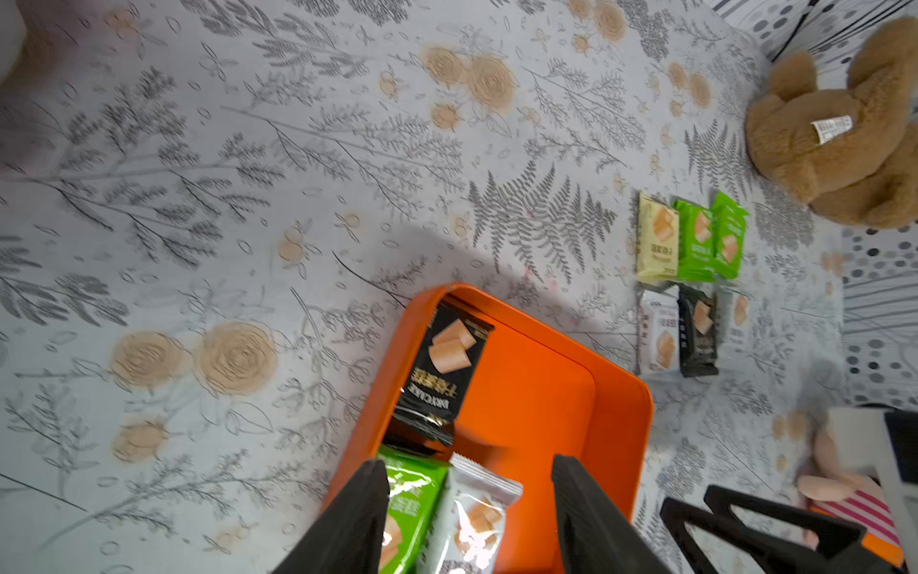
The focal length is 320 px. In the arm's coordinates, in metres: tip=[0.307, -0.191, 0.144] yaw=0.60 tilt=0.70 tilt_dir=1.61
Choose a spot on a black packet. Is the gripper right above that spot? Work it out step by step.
Black packet: pixel (431, 397)
Where the gripper would land: (401, 409)
Gap right in the picture ≈ 0.025 m
Gap up in the picture ≈ -0.001 m
Picture right, in the arm's axes = (cos(yaw), sin(yaw)) = (cos(0.60), sin(0.60)) = (0.825, 0.565)
Picture up, in the arm's axes = (-sin(yaw), cos(yaw)) = (-0.565, 0.825)
Move = gap right × picture right + gap up × picture up = 0.025 × (0.825, 0.565) + (-0.001) × (-0.565, 0.825) = (0.021, 0.013) m
New position = tip + move = (0.307, -0.191) + (0.021, 0.013) = (0.328, -0.178) m
Length of the move = √(0.021² + 0.013²) = 0.025 m
Lined up (within 0.02 m)? 0.025 ≥ 0.02, so no
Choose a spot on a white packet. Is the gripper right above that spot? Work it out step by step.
White packet: pixel (476, 497)
Where the gripper would land: (401, 409)
Gap right in the picture ≈ 0.055 m
Gap up in the picture ≈ -0.062 m
Picture right, in the arm's axes = (cos(yaw), sin(yaw)) = (cos(0.60), sin(0.60)) = (0.825, 0.565)
Picture up, in the arm's axes = (-sin(yaw), cos(yaw)) = (-0.565, 0.825)
Move = gap right × picture right + gap up × picture up = 0.055 × (0.825, 0.565) + (-0.062) × (-0.565, 0.825) = (0.080, -0.020) m
New position = tip + move = (0.307, -0.191) + (0.080, -0.020) = (0.387, -0.211) m
Length of the move = √(0.080² + (-0.020)²) = 0.082 m
Lined up (within 0.02 m)? 0.082 ≥ 0.02, so no
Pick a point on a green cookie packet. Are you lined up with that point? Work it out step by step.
Green cookie packet: pixel (696, 237)
Where the gripper would land: (401, 409)
Gap right in the picture ≈ 0.324 m
Gap up in the picture ≈ 0.126 m
Picture right, in the arm's axes = (cos(yaw), sin(yaw)) = (cos(0.60), sin(0.60)) = (0.825, 0.565)
Picture up, in the arm's axes = (-sin(yaw), cos(yaw)) = (-0.565, 0.825)
Move = gap right × picture right + gap up × picture up = 0.324 × (0.825, 0.565) + 0.126 × (-0.565, 0.825) = (0.196, 0.287) m
New position = tip + move = (0.307, -0.191) + (0.196, 0.287) = (0.503, 0.096) m
Length of the move = √(0.196² + 0.287²) = 0.348 m
Lined up (within 0.02 m)? 0.348 ≥ 0.02, so no
